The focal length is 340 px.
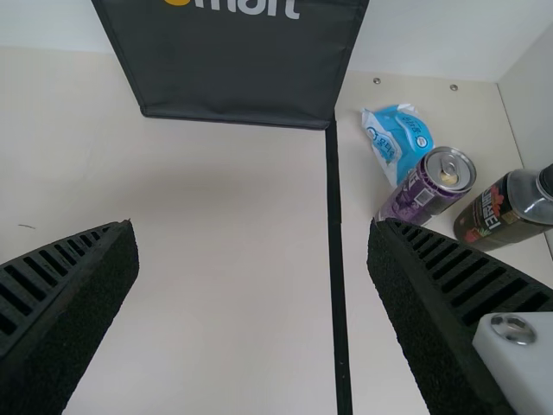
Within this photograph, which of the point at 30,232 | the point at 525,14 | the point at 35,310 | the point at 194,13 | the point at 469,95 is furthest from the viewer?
the point at 469,95

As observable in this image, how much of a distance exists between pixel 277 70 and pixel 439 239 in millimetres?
391

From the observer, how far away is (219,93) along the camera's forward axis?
1.558ft

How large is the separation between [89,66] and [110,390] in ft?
1.610

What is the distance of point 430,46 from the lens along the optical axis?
0.547 meters

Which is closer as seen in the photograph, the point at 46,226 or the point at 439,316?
the point at 439,316

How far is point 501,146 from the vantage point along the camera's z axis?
54.9cm

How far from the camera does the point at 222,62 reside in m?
0.427

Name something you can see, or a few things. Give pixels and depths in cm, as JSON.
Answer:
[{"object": "pale side wall", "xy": [537, 104], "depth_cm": 51.5}]

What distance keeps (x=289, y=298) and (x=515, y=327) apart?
14.82 inches

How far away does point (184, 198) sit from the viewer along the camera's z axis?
1.544 ft

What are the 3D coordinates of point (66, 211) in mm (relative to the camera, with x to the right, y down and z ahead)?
(-283, 6, 451)

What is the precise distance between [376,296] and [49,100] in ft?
1.851

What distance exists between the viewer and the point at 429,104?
1.890ft

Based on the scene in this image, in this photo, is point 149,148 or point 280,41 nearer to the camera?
point 280,41

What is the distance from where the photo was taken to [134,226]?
1.474 feet

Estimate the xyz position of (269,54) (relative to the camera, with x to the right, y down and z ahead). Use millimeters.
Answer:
(-10, -187, 415)

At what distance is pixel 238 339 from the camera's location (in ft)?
1.314
